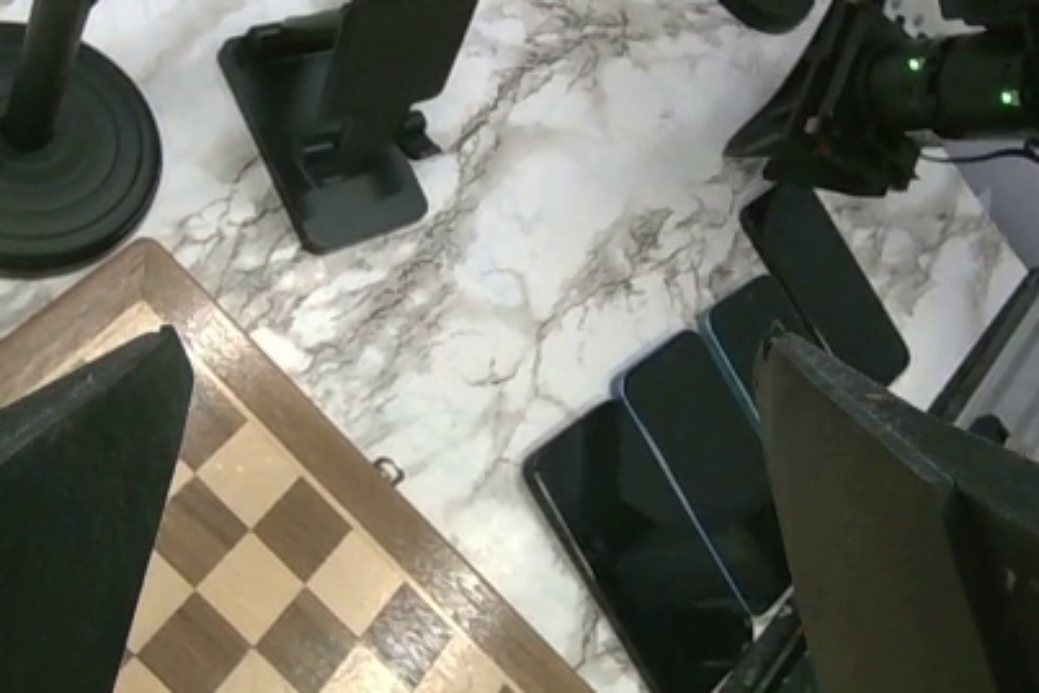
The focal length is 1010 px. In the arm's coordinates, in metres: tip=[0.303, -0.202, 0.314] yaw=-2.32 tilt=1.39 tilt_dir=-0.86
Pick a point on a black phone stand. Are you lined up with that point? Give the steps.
Black phone stand: pixel (331, 86)
Where the gripper would land if lowered vertically: (103, 603)
Gap right in the image ≈ 0.042 m
Gap up in the image ≈ 0.196 m
Image right, in the arm's axes = (cos(yaw), sin(yaw)) = (cos(-2.32), sin(-2.32)) = (-0.681, -0.732)
Image up, in the arm's axes = (-sin(yaw), cos(yaw)) = (0.732, -0.681)
Move = gap right * image right + gap up * image up = 0.042 * (-0.681, -0.732) + 0.196 * (0.732, -0.681) = (0.115, -0.164) m
Target = tip + move = (0.303, -0.202) + (0.115, -0.164) = (0.418, -0.366) m
Distance to move = sqrt(0.115^2 + (-0.164)^2) = 0.200 m
Lined up (within 0.02 m)? 0.200 >= 0.02, so no
